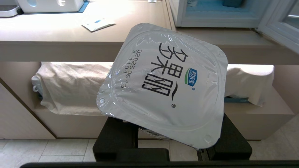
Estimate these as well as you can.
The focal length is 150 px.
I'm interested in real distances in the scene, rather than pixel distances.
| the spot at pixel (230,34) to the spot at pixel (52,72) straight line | 1.00 m |
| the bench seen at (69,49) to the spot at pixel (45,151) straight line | 1.01 m |
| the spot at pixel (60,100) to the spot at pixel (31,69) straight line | 0.25 m |
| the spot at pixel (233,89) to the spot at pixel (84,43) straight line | 0.85 m |
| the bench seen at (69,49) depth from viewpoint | 0.61 m |
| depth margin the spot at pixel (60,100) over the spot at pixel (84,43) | 0.37 m |
